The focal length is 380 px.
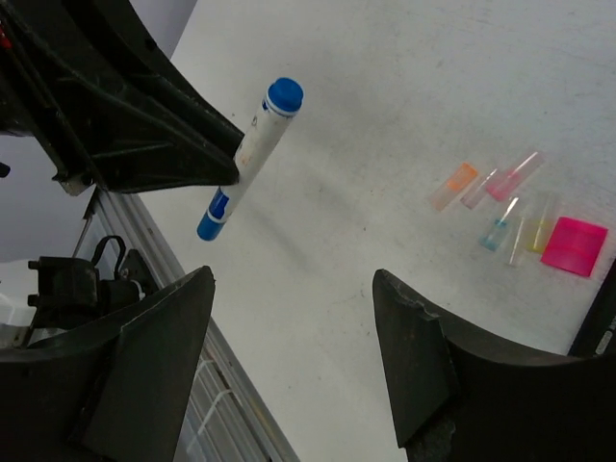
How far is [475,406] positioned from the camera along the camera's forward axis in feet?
0.201

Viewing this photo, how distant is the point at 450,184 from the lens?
291 mm

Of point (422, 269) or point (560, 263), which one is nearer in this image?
point (560, 263)

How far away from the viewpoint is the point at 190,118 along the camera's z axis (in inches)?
7.88

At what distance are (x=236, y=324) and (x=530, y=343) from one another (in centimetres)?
29.0

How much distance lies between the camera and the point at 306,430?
0.337 meters

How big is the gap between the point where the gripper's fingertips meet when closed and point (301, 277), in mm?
224

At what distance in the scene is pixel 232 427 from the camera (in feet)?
1.311

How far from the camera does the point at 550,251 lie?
0.231m

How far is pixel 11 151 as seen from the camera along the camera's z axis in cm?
62.1

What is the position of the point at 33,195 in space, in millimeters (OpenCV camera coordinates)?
(-500, -74, 677)

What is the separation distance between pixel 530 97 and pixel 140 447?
0.303 meters

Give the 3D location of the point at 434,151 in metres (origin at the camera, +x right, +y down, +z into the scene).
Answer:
(0.102, -0.069, 0.305)

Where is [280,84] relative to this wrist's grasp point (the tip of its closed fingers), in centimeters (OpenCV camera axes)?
(-0.5, -7.8, 0.2)

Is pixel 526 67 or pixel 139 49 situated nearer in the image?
pixel 139 49

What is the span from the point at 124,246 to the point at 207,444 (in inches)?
14.29

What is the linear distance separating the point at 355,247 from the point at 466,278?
0.327 feet

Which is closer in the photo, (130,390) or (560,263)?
(130,390)

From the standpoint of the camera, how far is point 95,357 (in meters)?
0.069

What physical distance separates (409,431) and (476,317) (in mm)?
187

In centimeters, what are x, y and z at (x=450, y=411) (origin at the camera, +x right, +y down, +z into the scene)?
(2.7, 3.4, 7.2)

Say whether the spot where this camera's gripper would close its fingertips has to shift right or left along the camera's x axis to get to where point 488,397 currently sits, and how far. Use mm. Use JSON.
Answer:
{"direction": "right", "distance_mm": 34}

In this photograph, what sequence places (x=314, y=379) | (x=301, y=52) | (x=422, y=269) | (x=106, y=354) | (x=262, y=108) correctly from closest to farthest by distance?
1. (x=106, y=354)
2. (x=262, y=108)
3. (x=422, y=269)
4. (x=314, y=379)
5. (x=301, y=52)

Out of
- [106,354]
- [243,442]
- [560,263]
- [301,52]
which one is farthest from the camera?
[301,52]

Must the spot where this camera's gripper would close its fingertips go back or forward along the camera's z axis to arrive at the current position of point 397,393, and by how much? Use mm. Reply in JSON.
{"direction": "back", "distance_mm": 37}

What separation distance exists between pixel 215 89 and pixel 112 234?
33.6 centimetres

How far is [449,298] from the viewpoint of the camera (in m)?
0.277
